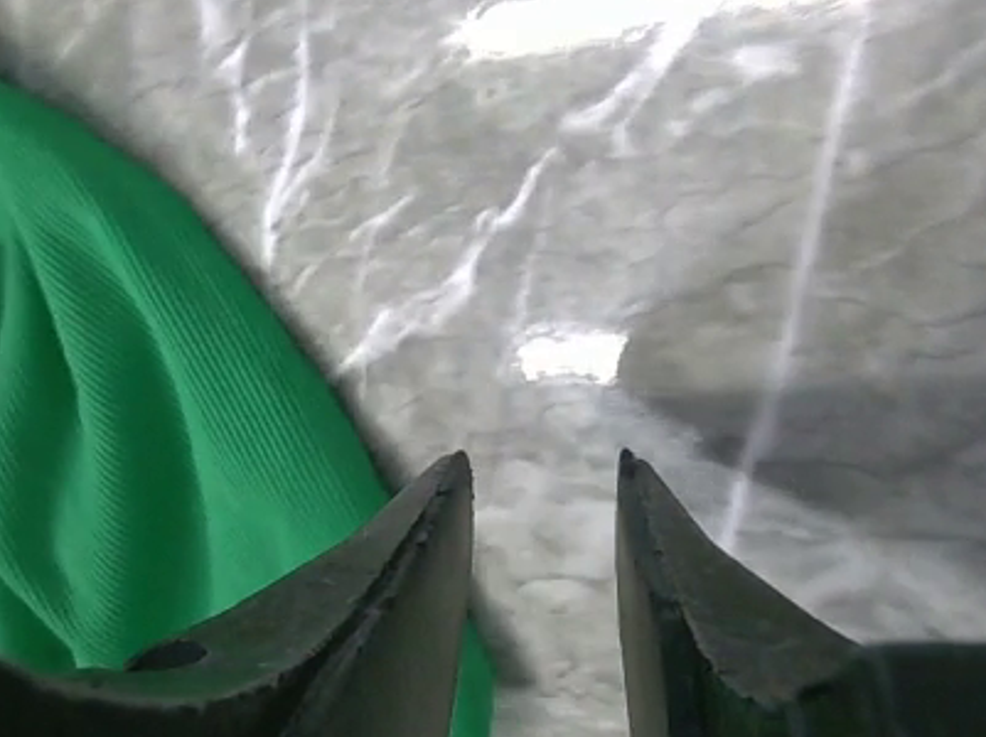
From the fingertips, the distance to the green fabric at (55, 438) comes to 12.3 centimetres.
